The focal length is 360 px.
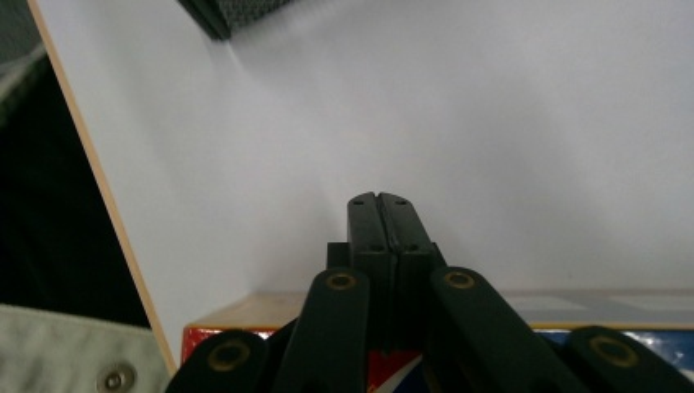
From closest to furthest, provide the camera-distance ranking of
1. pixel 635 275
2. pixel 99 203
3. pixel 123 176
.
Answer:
pixel 635 275 → pixel 123 176 → pixel 99 203

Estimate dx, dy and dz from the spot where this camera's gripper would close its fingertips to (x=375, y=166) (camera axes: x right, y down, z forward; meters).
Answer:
(0.003, -0.019, 0.034)

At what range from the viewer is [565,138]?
140mm

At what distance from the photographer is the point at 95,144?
6.16 inches

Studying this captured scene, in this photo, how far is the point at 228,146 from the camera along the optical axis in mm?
152

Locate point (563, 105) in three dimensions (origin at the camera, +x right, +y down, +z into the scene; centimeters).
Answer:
(8.7, -3.6, 14.2)

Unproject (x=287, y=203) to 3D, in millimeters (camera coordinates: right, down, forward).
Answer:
(-25, 3, 148)

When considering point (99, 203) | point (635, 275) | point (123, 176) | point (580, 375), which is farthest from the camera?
point (99, 203)

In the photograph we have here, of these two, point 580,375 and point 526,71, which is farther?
point 526,71

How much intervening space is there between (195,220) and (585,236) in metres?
0.157

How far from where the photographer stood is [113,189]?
15.4cm

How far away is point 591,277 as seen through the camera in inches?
5.32

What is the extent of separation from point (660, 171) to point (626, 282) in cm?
4.5

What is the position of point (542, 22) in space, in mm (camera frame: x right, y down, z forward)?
(81, -72, 145)

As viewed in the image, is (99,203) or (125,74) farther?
(99,203)

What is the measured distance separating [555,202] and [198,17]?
15.0 centimetres

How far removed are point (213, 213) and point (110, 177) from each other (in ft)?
0.163

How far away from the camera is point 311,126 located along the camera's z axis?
0.150m

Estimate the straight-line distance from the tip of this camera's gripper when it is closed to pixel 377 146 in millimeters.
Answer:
44

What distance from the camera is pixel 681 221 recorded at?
13.4 cm

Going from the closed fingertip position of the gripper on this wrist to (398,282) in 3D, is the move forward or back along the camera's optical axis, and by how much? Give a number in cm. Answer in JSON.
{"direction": "back", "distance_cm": 3.5}

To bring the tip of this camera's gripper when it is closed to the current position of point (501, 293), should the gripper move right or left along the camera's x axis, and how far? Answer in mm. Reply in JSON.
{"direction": "right", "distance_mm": 51}

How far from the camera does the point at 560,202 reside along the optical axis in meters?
0.139

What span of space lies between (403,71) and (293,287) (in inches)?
3.94

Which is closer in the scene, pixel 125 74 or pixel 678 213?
pixel 678 213

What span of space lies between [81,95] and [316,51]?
0.108m

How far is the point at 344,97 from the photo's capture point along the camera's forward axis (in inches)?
5.88
